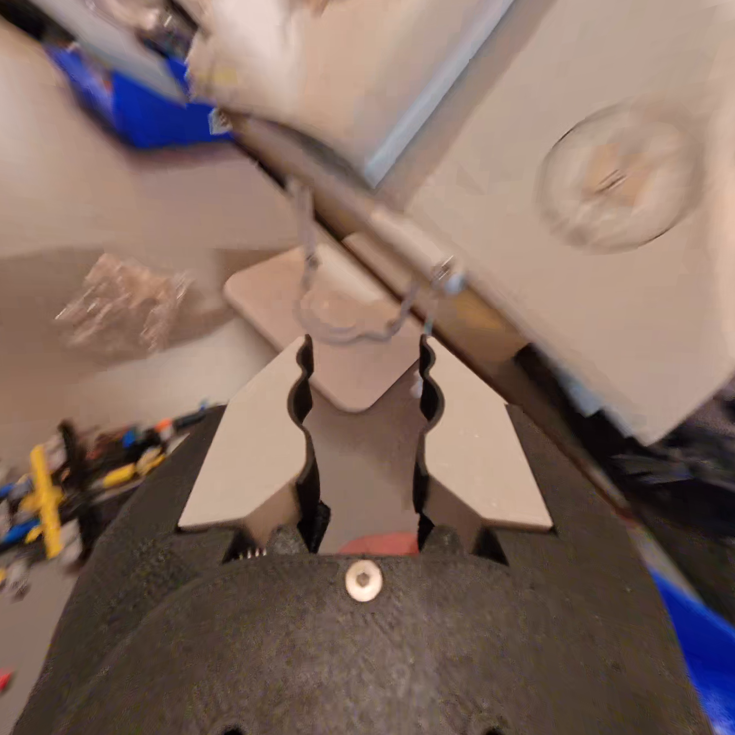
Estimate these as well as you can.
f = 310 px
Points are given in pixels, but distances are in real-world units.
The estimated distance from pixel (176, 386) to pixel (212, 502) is 26.5 cm.
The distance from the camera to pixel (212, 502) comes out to 6.5 cm.
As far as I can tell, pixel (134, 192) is 39.4 cm from the camera.
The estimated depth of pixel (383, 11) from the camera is 19.5 cm.
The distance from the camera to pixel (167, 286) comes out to 33.6 cm.
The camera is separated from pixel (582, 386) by 20.2 cm.
